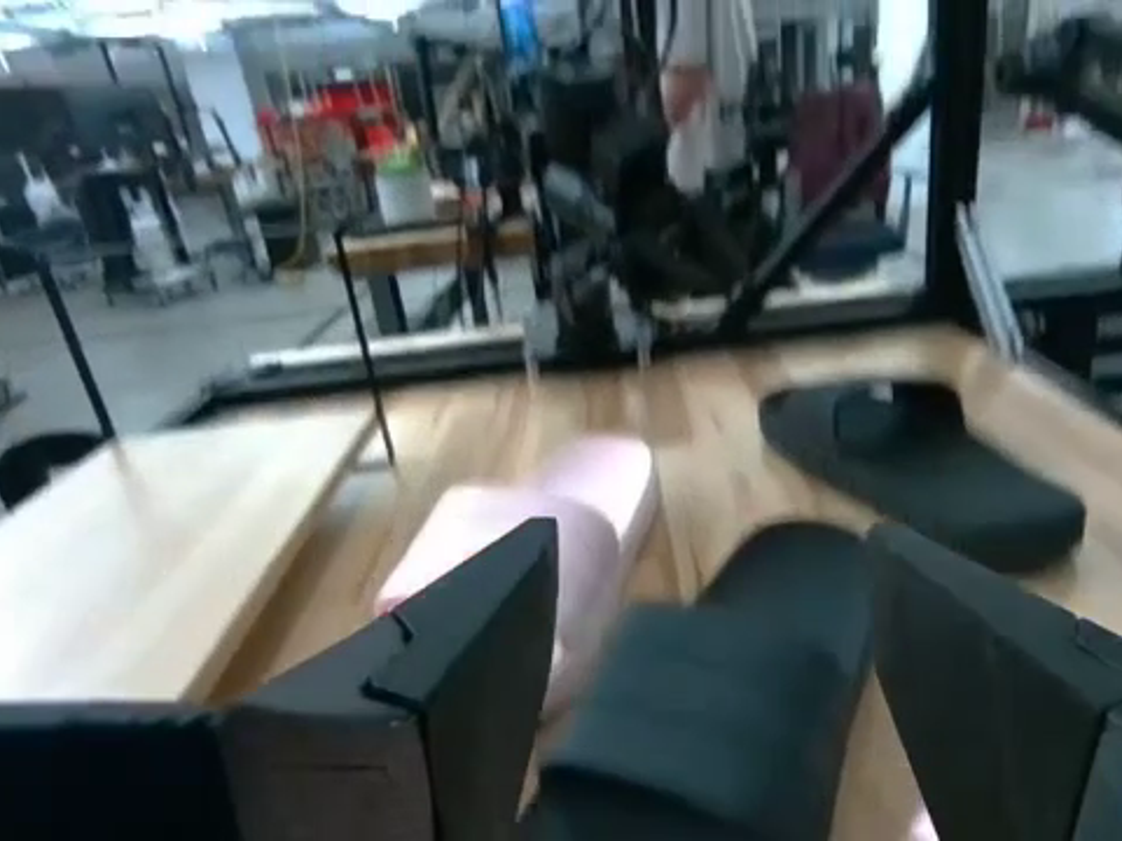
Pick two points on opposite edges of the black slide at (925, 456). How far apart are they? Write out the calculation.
True size ≈ 18.5 cm
Edges: (803, 388), (1077, 541)
Size in the image = √((1077 - 803)² + (541 - 388)²) = 314 px
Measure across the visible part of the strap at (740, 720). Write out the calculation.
True size ≈ 8.7 cm
Edges: (594, 686), (844, 745)
Size in the image = √((844 - 594)² + (745 - 686)²) = 257 px
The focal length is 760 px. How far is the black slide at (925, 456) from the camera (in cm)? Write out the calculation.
Depth = focal length · true size / size in the image = 760 · 18.5 / 314 = 44.8 cm
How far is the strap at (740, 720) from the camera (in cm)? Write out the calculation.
Depth = focal length · true size / size in the image = 760 · 8.7 / 257 = 25.7 cm
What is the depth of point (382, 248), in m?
1.71
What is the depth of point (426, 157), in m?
1.92
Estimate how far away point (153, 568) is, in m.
0.39
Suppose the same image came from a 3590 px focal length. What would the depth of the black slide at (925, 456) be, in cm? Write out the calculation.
Depth = focal length · true size / size in the image = 3590 · 18.5 / 314 = 211.5 cm
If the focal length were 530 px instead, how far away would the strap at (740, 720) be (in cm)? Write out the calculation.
Depth = focal length · true size / size in the image = 530 · 8.7 / 257 = 17.9 cm
